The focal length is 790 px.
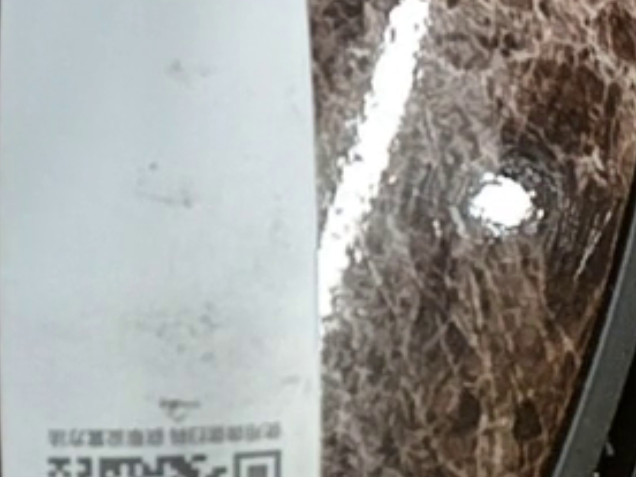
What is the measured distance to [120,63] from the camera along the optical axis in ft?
0.265

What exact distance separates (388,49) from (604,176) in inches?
1.67

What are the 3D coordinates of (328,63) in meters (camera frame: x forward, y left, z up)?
(0.111, -0.002, 0.025)

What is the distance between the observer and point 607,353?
12.4 centimetres

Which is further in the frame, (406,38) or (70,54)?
(406,38)

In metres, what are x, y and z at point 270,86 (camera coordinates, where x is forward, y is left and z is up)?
(0.086, 0.005, 0.017)

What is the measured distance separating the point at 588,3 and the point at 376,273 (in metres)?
0.060

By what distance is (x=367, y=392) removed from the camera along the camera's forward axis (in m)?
0.111

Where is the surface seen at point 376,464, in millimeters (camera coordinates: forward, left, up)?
(111, -9, -32)

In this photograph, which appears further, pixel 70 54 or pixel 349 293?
pixel 349 293

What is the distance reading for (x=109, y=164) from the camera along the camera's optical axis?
0.263 feet

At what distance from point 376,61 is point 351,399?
0.048m

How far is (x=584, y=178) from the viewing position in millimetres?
123

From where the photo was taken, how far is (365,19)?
11.3 centimetres

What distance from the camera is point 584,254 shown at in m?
0.123

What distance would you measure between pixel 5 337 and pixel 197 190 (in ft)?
0.083

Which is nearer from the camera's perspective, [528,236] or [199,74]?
[199,74]

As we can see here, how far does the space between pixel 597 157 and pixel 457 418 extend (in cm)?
4.7

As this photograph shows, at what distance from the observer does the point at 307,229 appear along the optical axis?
0.086m

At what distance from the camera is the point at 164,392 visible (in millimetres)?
81

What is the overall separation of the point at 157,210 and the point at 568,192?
70 millimetres
